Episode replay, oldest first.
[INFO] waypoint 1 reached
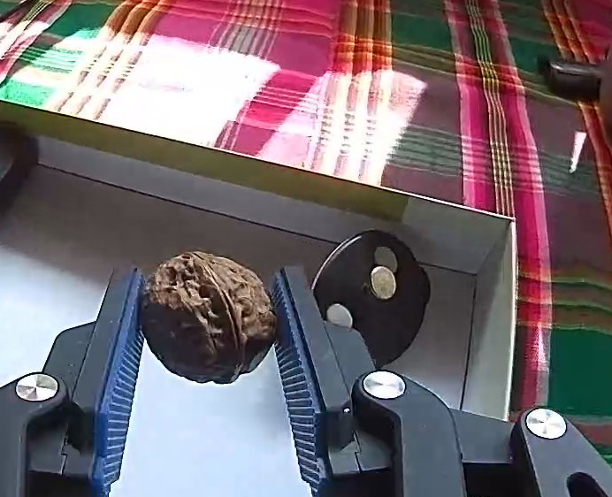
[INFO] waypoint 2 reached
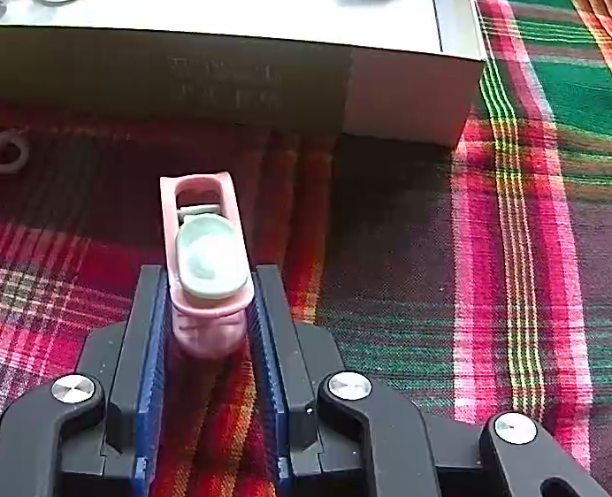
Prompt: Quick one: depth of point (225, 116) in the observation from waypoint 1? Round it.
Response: Looks like 0.24 m.

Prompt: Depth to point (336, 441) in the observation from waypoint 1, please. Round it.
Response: Looks like 0.08 m.

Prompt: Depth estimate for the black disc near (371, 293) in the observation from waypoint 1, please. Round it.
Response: Around 0.17 m.

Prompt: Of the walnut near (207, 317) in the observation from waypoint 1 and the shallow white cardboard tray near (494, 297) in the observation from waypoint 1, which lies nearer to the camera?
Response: The walnut, it seems.

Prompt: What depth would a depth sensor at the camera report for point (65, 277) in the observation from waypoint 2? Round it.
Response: About 0.14 m.

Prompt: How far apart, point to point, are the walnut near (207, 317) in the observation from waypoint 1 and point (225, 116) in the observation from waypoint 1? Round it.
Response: 0.15 m or so.

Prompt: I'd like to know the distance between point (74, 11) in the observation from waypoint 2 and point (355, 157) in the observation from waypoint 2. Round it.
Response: ~0.13 m

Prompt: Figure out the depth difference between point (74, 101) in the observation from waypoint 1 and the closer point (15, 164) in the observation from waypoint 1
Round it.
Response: Depth difference is 0.05 m.

